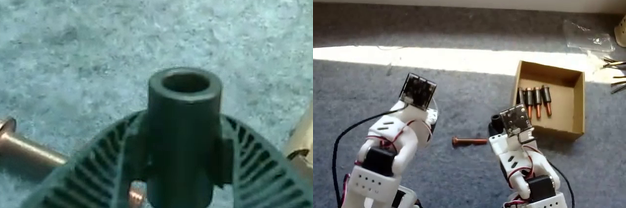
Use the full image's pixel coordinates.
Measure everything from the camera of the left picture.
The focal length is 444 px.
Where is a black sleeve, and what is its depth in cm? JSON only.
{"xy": [184, 139], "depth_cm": 10.4}
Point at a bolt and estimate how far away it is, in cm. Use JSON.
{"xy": [16, 145], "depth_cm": 18.7}
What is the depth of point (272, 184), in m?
0.093
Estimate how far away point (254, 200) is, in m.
0.089
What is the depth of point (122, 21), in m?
0.234
